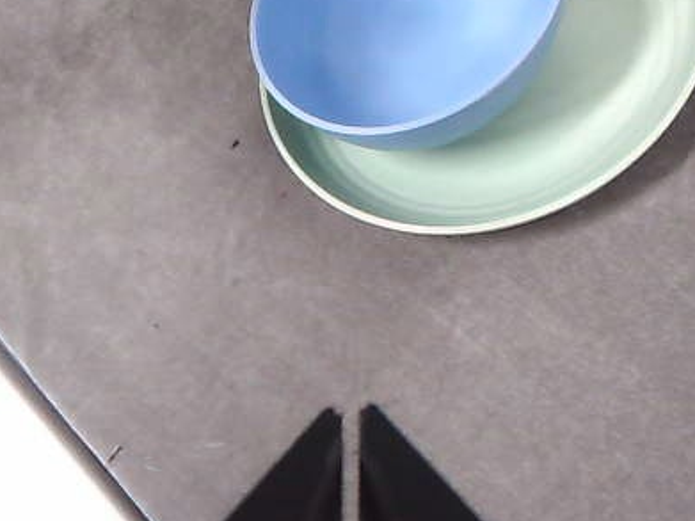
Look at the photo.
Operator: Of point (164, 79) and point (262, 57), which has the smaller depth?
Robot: point (262, 57)
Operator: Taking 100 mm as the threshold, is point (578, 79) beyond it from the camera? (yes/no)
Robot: yes
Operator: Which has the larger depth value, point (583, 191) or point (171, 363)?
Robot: point (171, 363)
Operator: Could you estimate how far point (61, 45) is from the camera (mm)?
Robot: 470 mm
